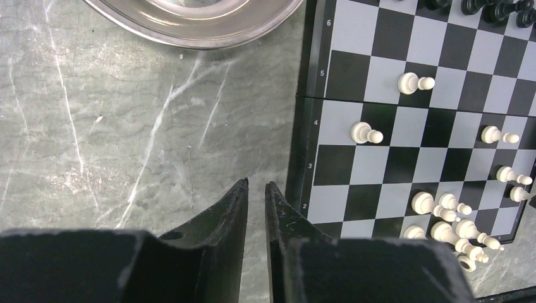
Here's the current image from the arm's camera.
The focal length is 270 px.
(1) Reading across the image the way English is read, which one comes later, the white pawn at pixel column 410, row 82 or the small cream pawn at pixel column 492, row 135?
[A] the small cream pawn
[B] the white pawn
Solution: [A] the small cream pawn
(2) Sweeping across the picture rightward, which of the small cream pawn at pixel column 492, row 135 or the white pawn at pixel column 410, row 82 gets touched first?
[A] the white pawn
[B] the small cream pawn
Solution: [A] the white pawn
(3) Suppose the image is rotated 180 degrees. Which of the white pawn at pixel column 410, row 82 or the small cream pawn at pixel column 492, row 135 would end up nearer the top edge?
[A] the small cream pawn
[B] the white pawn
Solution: [A] the small cream pawn
